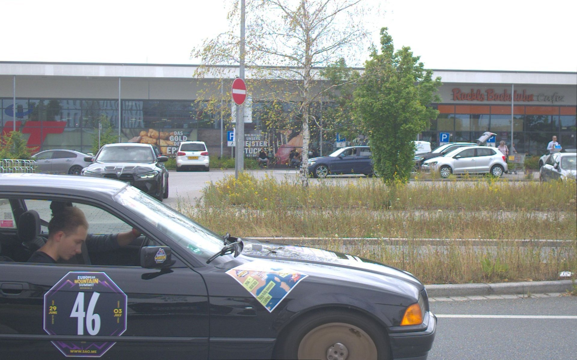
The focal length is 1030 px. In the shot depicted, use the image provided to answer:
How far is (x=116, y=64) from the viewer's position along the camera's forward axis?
63.8 metres

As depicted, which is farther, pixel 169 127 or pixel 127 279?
pixel 169 127

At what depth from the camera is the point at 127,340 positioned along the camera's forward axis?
18.5 ft

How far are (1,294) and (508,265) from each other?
635cm

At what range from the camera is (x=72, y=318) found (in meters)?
5.61

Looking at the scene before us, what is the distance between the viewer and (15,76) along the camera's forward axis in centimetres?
6542

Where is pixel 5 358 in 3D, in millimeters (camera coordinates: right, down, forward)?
(-1546, 994, 5664)

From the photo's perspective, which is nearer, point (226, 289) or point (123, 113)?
point (226, 289)

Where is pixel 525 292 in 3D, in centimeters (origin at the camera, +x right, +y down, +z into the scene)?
(233, 112, 1006)

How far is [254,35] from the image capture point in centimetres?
2559

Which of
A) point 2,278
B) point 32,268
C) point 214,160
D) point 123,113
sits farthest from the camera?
point 123,113

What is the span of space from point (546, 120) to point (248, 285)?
2984 inches

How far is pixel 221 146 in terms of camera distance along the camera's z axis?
69457 millimetres

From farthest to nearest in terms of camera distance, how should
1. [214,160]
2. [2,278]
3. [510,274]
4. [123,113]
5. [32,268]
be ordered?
[123,113] > [214,160] > [510,274] > [32,268] > [2,278]

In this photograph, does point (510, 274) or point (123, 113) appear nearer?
point (510, 274)

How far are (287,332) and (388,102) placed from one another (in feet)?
78.6

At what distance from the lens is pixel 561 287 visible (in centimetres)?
1023

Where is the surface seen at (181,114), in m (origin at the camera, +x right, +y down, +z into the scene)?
(-7.02, -4.15, 69.04)

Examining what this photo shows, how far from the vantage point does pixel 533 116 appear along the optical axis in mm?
72785

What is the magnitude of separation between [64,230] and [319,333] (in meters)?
1.55

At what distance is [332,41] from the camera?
2290 centimetres

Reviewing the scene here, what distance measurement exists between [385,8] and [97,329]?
63.3 ft

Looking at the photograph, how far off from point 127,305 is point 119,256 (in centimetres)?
30
